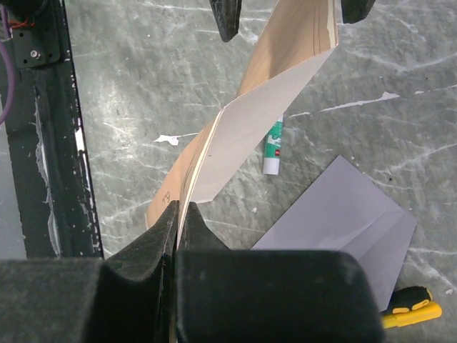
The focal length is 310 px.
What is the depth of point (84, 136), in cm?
45.4
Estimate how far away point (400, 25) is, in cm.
40.0
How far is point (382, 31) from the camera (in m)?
0.403
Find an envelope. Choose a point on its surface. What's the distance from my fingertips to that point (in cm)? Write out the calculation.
Where the fingertips would meet: at (183, 209), depth ≈ 14.9 cm
Envelope: at (344, 217), depth ≈ 40.6 cm
Ahead = object depth - fingertip depth = 40.6 - 14.9 = 25.7 cm
Right of the fingertips ≈ 20.2 cm
Down from the fingertips ≈ 4.4 cm
Total distance = √(ahead² + right² + down²) = √(25.7² + 20.2² + 4.4²) = 33.0 cm
